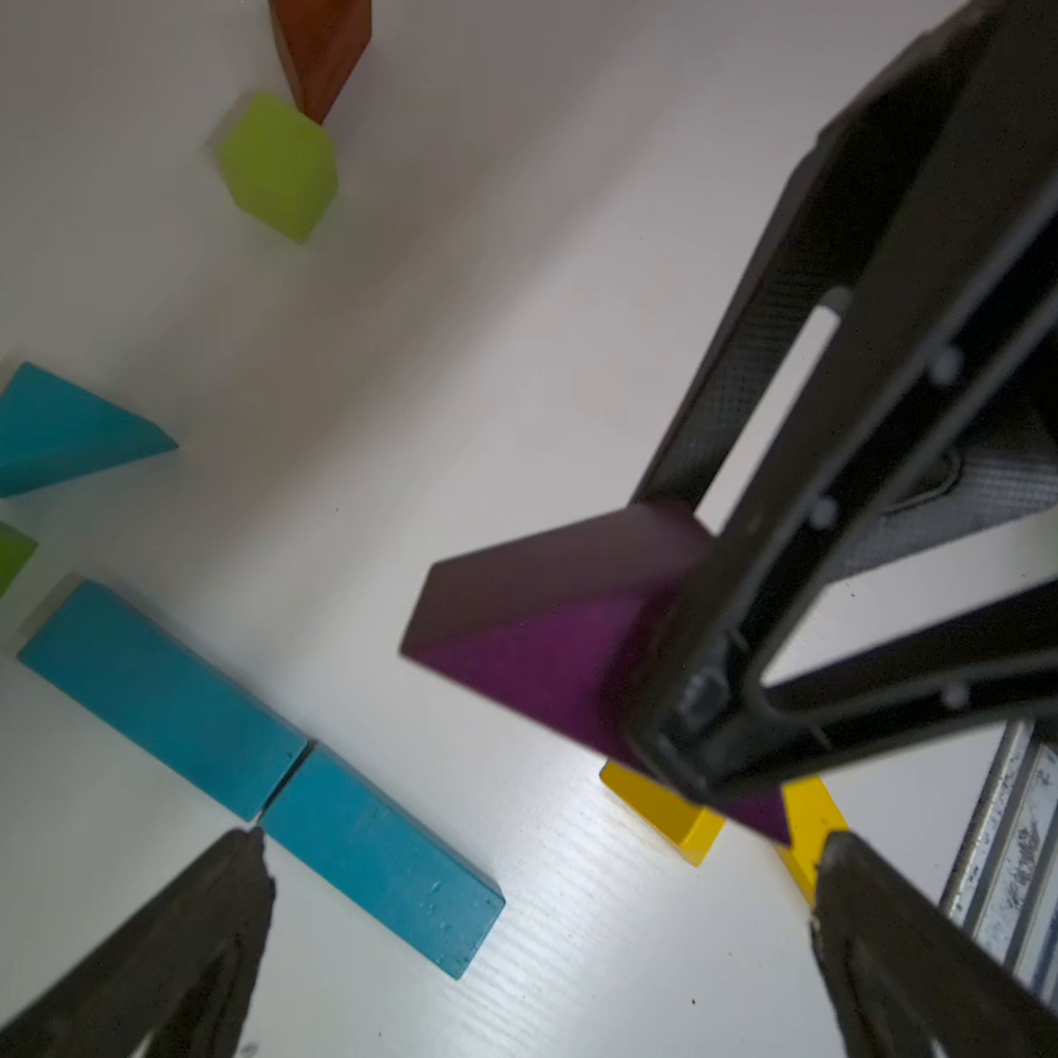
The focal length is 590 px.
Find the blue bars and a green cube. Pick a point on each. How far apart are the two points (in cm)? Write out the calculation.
Blue bars: at (265, 779), depth: about 20.3 cm
Green cube: at (279, 166), depth: about 21.6 cm
Offset across the image: about 20.5 cm
Depth offset = 21.6 - 20.3 = 1.3 cm
Distance = sqrt(offset across the image^2 + depth offset^2) = sqrt(20.5^2 + 1.3^2) = 20.5 cm
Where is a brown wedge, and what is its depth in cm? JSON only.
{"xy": [324, 46], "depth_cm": 22.8}
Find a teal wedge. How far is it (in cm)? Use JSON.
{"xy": [53, 435], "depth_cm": 18.6}
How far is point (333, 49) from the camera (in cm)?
23.3
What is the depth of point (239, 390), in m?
0.23
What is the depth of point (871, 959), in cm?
7.9
